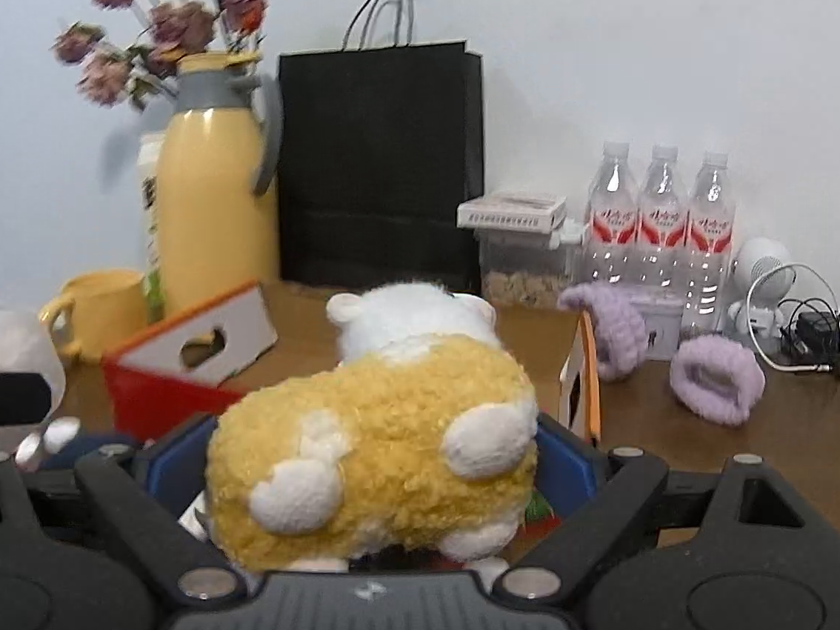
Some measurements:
To shift the view from the yellow jug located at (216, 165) toward the yellow-and-white plush toy animal, should the camera pan right or left? Format: JSON
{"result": "right"}

Someone sees this photo directly on a screen. Which half, left or right, should they look at to find the yellow jug? Format: JSON
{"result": "left"}

A rope from the camera is just long enough to reach the yellow jug. Would it reach the yellow-and-white plush toy animal too? Format: JSON
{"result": "yes"}

If both were identical tools, which would look larger to this wrist camera, the yellow jug or the yellow-and-white plush toy animal? Format: JSON
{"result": "the yellow-and-white plush toy animal"}

In a Cartesian frame with y pointing up over the image, would subtracting the y of the yellow jug from the y of the yellow-and-white plush toy animal give a positive or negative number? Format: JSON
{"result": "negative"}

